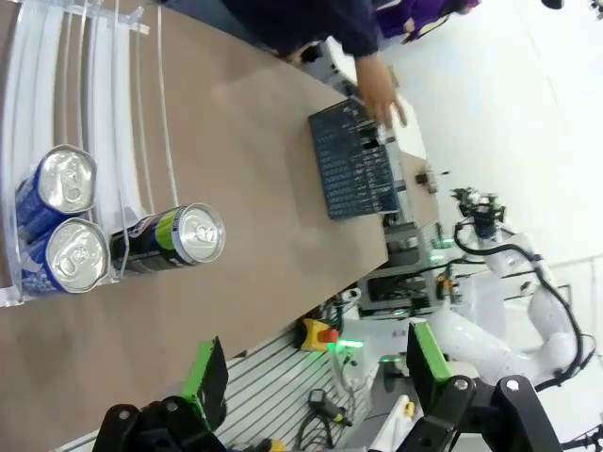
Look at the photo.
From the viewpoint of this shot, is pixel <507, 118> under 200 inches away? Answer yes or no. yes
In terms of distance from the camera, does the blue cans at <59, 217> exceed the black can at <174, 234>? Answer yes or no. no
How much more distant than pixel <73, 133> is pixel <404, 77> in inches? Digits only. 157.6
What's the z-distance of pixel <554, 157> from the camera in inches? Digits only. 133.5
